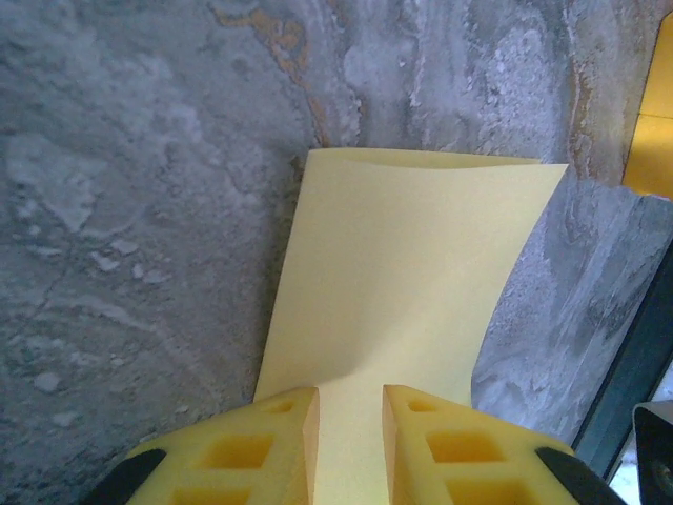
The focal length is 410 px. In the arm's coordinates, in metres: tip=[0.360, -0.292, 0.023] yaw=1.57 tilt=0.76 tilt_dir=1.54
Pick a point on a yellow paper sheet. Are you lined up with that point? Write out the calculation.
Yellow paper sheet: pixel (407, 239)
Spot straight below the gripper: (334, 397)
Gap right in the picture ≈ 0.019 m
Gap up in the picture ≈ 0.035 m
Picture right, in the arm's axes = (cos(yaw), sin(yaw)) = (cos(1.57), sin(1.57)) = (0.001, 1.000)
Picture up, in the arm's axes = (-sin(yaw), cos(yaw)) = (-1.000, 0.001)
Move = gap right × picture right + gap up × picture up = 0.019 × (0.001, 1.000) + 0.035 × (-1.000, 0.001) = (-0.035, 0.019) m
Target = tip + move = (0.360, -0.292) + (-0.035, 0.019) = (0.325, -0.273) m
Distance to move = √((-0.035)² + 0.019²) = 0.040 m
Lined up (within 0.02 m)? 0.040 ≥ 0.02, so no
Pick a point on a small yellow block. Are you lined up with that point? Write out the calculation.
Small yellow block: pixel (648, 176)
Spot straight below the gripper: (334, 397)
Gap right in the picture ≈ 0.190 m
Gap up in the picture ≈ 0.017 m
Picture right, in the arm's axes = (cos(yaw), sin(yaw)) = (cos(1.57), sin(1.57)) = (0.001, 1.000)
Picture up, in the arm's axes = (-sin(yaw), cos(yaw)) = (-1.000, 0.001)
Move = gap right × picture right + gap up × picture up = 0.190 × (0.001, 1.000) + 0.017 × (-1.000, 0.001) = (-0.017, 0.190) m
Target = tip + move = (0.360, -0.292) + (-0.017, 0.190) = (0.343, -0.102) m
Distance to move = √((-0.017)² + 0.190²) = 0.191 m
Lined up (within 0.02 m)? 0.191 ≥ 0.02, so no
